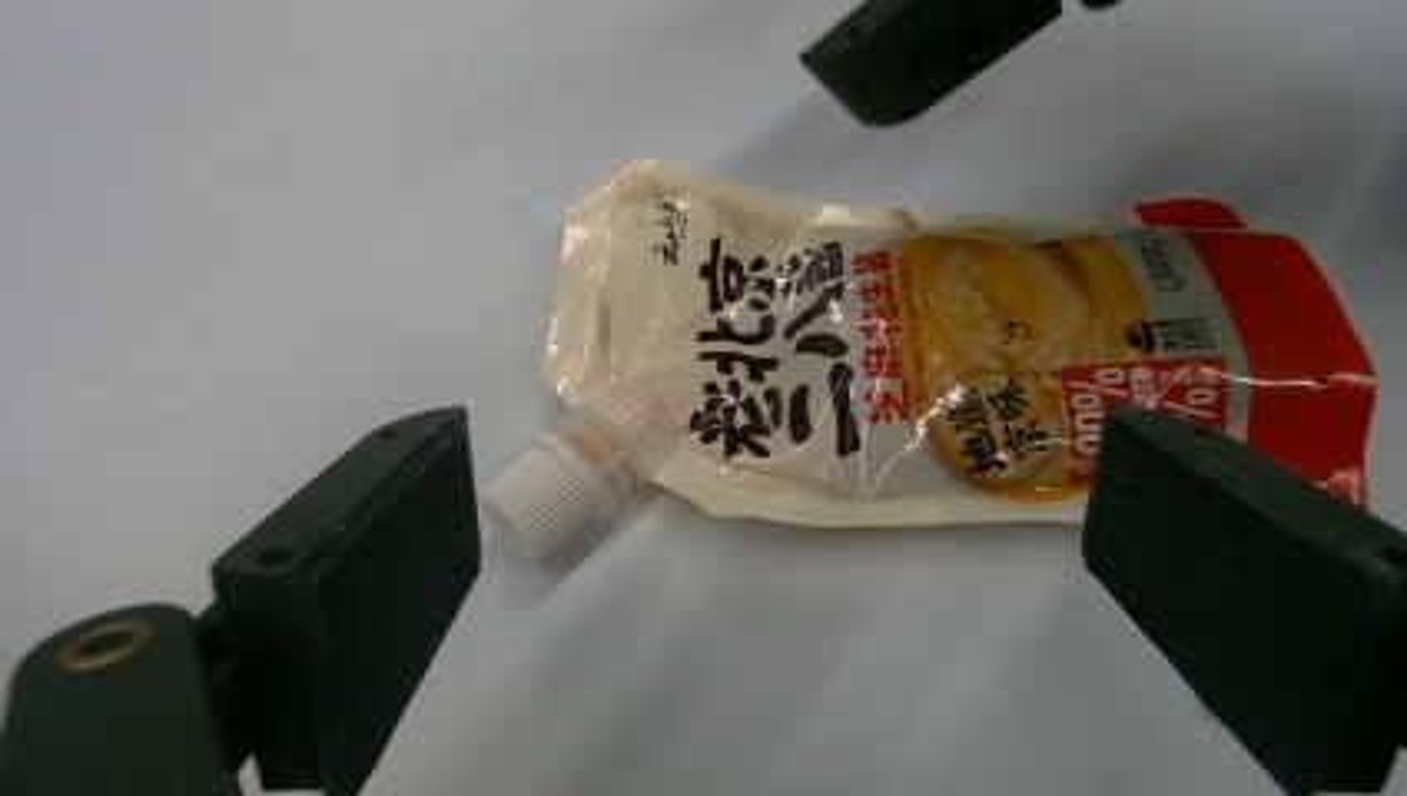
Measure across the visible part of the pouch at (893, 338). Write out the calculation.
Actual span ≈ 16.3 cm
Edges: (546, 362), (1340, 308)
Apparent span = sqrt((1340 - 546)^2 + (362 - 308)^2) = 796 px
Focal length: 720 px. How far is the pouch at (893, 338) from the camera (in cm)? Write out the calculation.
Distance from the camera = focal length * actual span / apparent span = 720 * 16.3 / 796 = 14.7 cm
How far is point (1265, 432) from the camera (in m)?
0.136
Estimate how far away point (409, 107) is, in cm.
21.3
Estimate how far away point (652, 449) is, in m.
0.144
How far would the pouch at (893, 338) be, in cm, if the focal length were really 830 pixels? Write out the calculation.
Distance from the camera = focal length * actual span / apparent span = 830 * 16.3 / 796 = 17.0 cm
